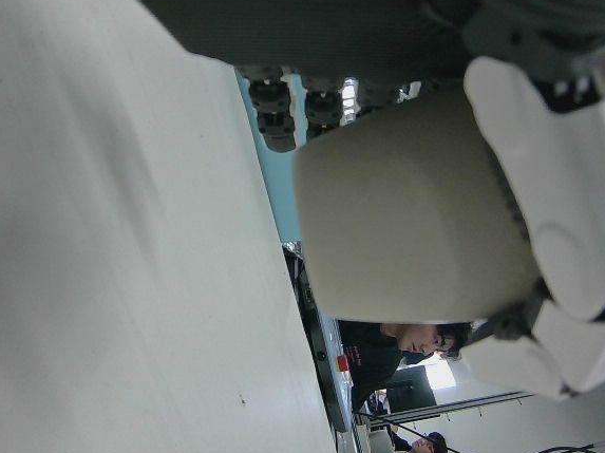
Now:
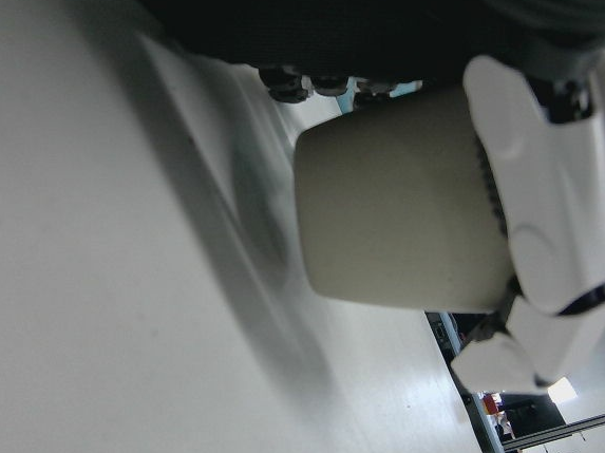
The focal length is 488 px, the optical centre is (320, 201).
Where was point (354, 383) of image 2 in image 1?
[133, 270]
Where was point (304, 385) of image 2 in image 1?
[61, 244]
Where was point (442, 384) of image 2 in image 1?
[283, 328]
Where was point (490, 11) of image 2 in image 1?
on the gripper
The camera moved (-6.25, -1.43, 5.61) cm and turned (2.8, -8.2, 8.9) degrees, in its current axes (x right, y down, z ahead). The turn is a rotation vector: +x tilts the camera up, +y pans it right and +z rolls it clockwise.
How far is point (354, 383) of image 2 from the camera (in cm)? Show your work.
Same point in image 1: (133, 270)
Lens distortion: small
With the camera's turn undone = (133, 270) rotated by (-2.8, 8.2, -8.9) degrees = (222, 313)
Parallax in x = 222 − 354 = -132 px
Pixels from centre = 222 − 320 = -98 px
Depth = (focal length × move right − pixels from centre × move ahead) ÷ parallax = (488 × (-6.25) − (-98) × 5.61) ÷ (-132) = (-3050 − (-549.78)) ÷ (-132) = -2500.22 ÷ (-132) = 18.9 cm
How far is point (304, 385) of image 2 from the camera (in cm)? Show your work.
Same point in image 1: (61, 244)
Lens distortion: small
With the camera's turn undone = (61, 244) rotated by (-2.8, 8.2, -8.9) degrees = (154, 297)
Parallax in x = 154 − 304 = -150 px
Pixels from centre = 154 − 320 = -166 px
Depth = (focal length × move right − pixels from centre × move ahead) ÷ parallax = (488 × (-6.25) − (-166) × 5.61) ÷ (-150) = (-3050 − (-931.26)) ÷ (-150) = -2118.74 ÷ (-150) = 14.1 cm
